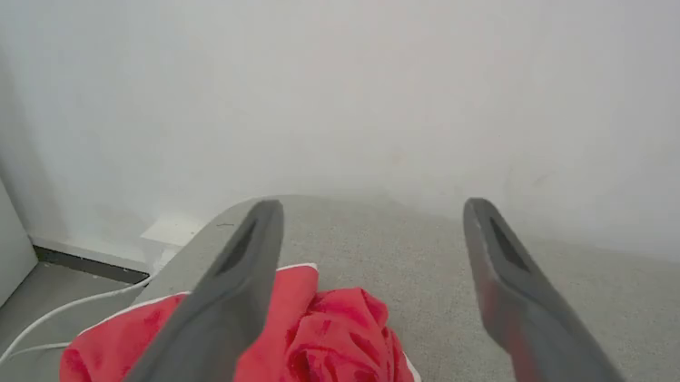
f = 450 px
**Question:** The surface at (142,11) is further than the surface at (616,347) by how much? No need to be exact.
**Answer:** roughly 266mm

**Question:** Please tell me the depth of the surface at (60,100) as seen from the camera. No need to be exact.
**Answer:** roughly 691mm

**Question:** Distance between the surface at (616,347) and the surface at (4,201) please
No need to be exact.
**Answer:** roughly 924mm

